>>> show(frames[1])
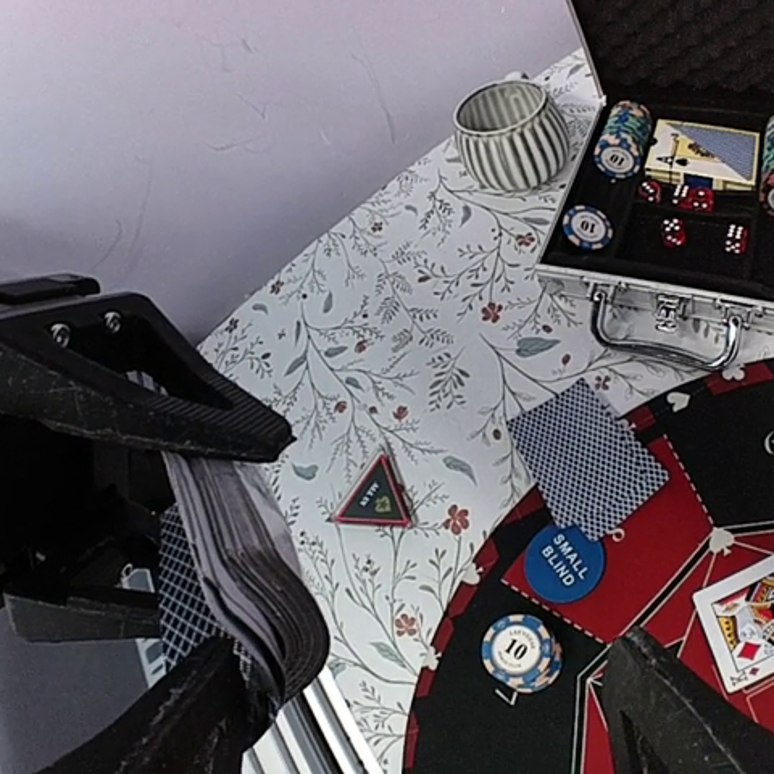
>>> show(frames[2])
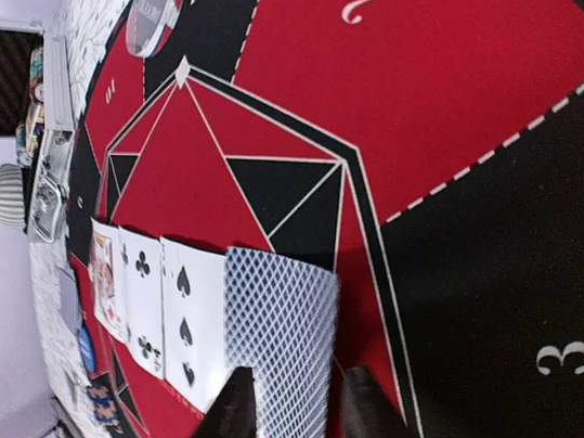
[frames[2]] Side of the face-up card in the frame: left.
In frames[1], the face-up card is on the right.
